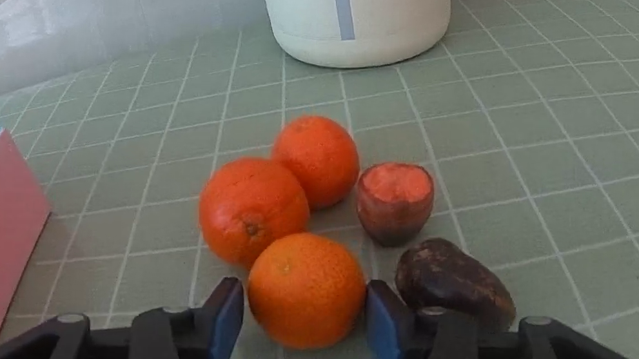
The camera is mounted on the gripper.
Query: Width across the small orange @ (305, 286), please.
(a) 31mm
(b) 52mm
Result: a
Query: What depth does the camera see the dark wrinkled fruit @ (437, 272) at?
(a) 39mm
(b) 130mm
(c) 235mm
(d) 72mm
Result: b
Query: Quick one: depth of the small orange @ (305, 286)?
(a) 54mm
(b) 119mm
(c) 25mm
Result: b
